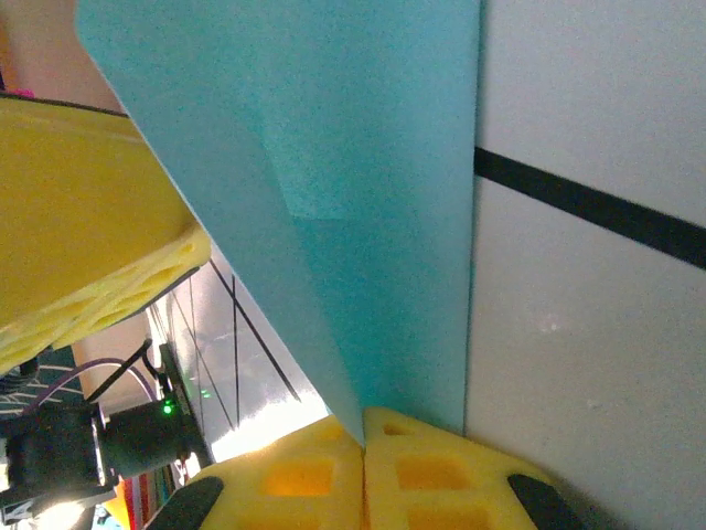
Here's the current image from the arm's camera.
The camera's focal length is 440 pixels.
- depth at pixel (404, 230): 6.9 centimetres.
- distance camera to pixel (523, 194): 6.1 centimetres.
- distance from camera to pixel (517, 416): 6.9 centimetres.
